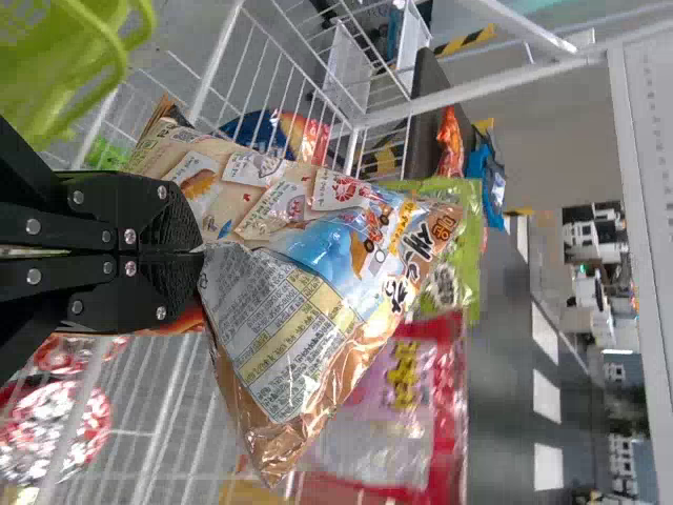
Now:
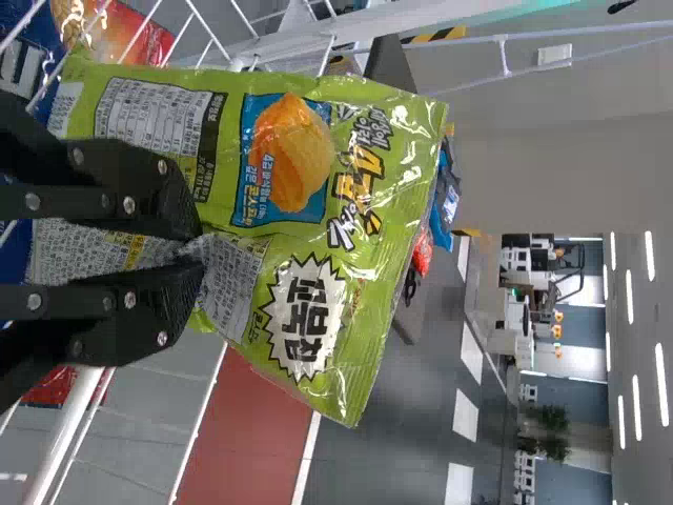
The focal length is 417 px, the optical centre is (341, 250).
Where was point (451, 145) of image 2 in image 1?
[493, 136]
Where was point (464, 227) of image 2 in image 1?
[517, 208]
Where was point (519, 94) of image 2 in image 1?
[550, 83]
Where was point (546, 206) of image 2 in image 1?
[591, 179]
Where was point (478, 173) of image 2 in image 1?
[522, 157]
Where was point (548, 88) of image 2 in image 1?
[575, 74]
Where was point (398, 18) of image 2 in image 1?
[443, 97]
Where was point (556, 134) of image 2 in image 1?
[590, 112]
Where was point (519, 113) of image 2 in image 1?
[552, 99]
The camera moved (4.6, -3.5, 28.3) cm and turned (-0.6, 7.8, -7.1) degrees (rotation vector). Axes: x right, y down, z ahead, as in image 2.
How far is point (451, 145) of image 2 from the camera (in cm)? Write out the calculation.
In image 1: (493, 136)
Lens distortion: small
Corrected for the turn = (493, 136) rotated by (0.6, -7.8, 7.1) degrees = (444, 152)
Disparity in x = 444 - 451 = -7 px, too small to triangulate
Depth by eye: about 157.9 cm
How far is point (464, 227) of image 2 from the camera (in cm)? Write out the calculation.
In image 1: (517, 208)
Lens distortion: small
Corrected for the turn = (517, 208) rotated by (0.6, -7.8, 7.1) degrees = (457, 223)
Disparity in x = 457 - 464 = -7 px, too small to triangulate
Depth by eye: about 213.4 cm
